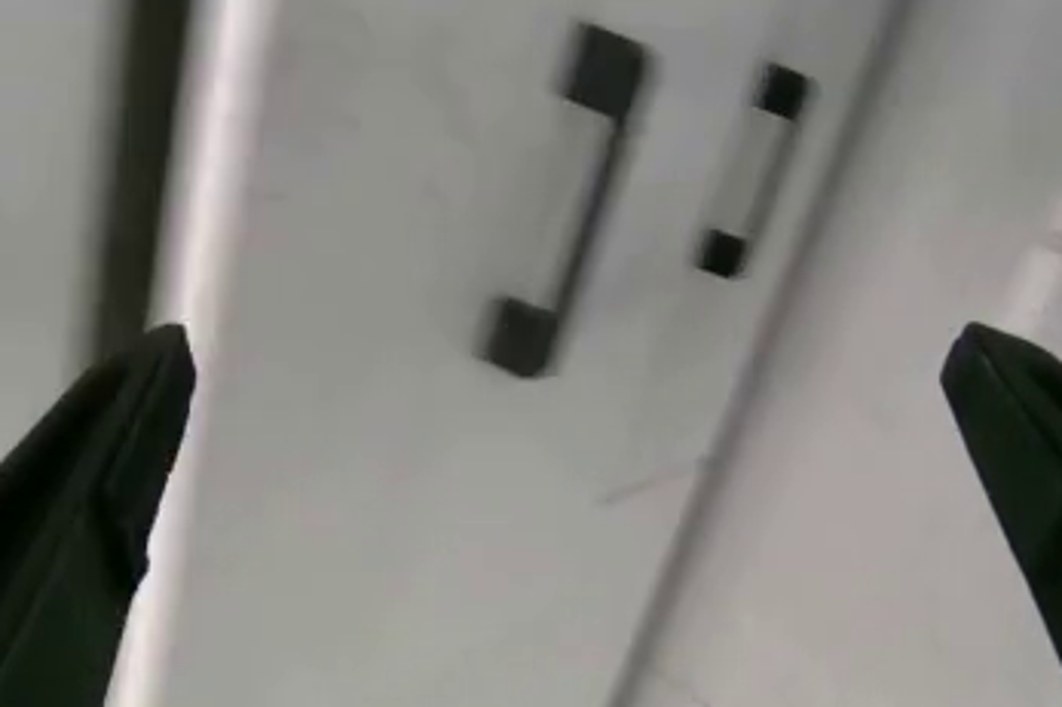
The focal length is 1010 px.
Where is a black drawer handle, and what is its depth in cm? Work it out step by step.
Pixel: (748, 185)
Endpoints: (719, 273), (791, 71)
Size in the image = sqrt((791 - 719)^2 + (273 - 71)^2) = 214 px
Real size: about 8.5 cm
Distance = focal length * real size / size in the image = 1010 * 8.5 / 214 = 40.1 cm
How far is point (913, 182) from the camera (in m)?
0.529
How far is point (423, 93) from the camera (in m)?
0.277
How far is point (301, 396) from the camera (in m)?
0.294
